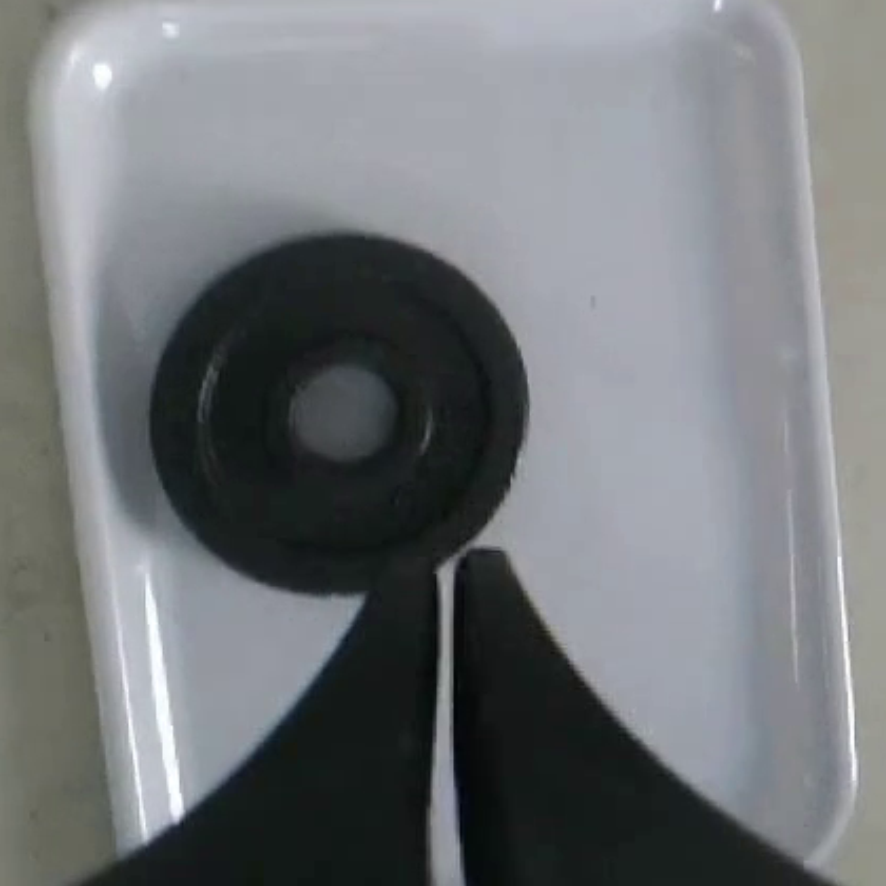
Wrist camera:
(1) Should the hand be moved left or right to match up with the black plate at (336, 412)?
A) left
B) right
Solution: A
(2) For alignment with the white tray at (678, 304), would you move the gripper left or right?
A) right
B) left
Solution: A
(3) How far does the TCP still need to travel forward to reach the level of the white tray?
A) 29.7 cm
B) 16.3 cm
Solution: B
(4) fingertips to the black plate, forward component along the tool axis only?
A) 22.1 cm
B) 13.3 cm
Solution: B
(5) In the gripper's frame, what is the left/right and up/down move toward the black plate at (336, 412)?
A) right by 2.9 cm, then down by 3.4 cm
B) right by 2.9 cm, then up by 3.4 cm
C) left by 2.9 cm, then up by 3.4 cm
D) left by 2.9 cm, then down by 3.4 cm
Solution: D
